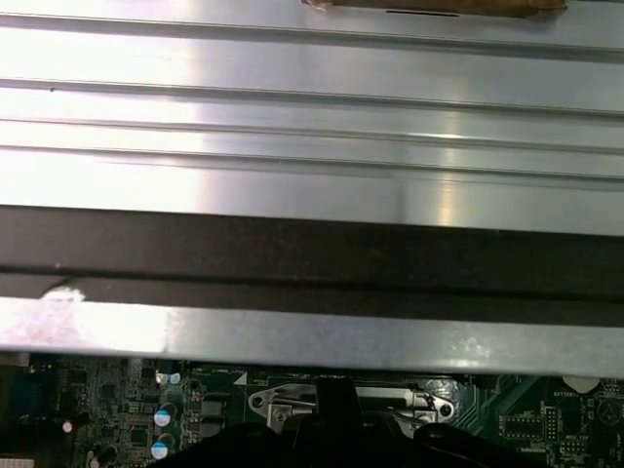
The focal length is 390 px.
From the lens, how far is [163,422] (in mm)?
182

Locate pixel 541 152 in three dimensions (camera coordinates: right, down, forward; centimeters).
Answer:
(13.7, -5.2, 22.8)

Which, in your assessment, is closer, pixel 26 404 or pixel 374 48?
pixel 26 404

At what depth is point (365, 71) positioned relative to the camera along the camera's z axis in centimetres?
23.1

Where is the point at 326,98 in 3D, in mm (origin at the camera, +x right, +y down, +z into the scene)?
(8, -83, 229)

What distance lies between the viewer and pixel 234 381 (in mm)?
192

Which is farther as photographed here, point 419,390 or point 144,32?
point 144,32

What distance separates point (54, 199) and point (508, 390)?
274mm

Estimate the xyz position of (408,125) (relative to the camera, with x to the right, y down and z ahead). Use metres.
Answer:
(0.057, -0.067, 0.229)

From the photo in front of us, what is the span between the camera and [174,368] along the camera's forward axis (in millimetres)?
180

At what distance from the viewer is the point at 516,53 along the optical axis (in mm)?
233

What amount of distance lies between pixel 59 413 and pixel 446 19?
0.31 metres

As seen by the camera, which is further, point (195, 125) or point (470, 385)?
point (195, 125)

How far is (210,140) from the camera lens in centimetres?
22.7

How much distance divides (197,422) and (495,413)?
15.0 centimetres

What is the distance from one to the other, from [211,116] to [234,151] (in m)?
0.03

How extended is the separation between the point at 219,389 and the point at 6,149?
0.622ft

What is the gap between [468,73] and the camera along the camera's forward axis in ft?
0.76

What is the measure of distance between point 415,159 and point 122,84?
179 mm

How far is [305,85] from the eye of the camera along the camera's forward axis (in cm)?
23.0

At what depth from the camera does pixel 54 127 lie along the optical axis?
22.8 cm
